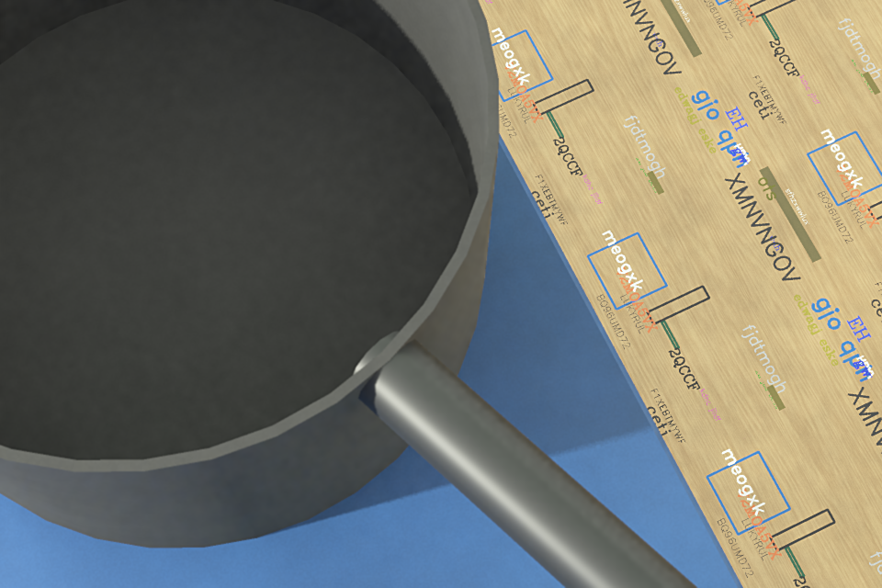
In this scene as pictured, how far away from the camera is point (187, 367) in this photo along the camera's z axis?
60.4 cm

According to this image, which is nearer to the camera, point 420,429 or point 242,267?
point 420,429

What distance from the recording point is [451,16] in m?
0.551

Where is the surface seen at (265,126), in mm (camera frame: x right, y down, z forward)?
(-58, -56, 631)

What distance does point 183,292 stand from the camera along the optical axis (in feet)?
2.009

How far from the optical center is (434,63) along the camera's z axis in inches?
23.54

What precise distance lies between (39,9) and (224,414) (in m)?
0.150

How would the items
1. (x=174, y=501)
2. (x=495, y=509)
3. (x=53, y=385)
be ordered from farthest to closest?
(x=53, y=385) → (x=174, y=501) → (x=495, y=509)

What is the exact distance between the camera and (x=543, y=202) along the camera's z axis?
1309mm

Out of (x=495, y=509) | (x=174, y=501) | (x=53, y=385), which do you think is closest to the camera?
(x=495, y=509)

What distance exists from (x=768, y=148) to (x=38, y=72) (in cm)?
77.3

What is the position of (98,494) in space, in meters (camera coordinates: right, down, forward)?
(-0.092, 0.054, 0.509)

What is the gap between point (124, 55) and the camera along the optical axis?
640mm

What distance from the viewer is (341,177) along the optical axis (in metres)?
0.624

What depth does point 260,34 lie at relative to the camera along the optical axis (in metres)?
0.641

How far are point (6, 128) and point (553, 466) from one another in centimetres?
25.4

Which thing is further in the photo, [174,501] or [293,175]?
[293,175]

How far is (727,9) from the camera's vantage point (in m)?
1.354

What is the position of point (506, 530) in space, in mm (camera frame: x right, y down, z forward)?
(16, 59, 473)

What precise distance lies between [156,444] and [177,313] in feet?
0.142

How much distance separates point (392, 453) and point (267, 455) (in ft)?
0.309

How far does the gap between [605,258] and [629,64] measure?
0.482 ft
